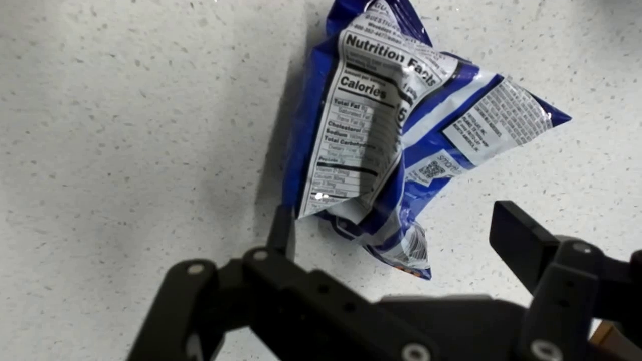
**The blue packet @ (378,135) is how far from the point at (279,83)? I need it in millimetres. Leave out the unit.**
64

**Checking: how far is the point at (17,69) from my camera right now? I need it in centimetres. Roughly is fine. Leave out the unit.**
18

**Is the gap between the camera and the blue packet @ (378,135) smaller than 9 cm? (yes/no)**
no

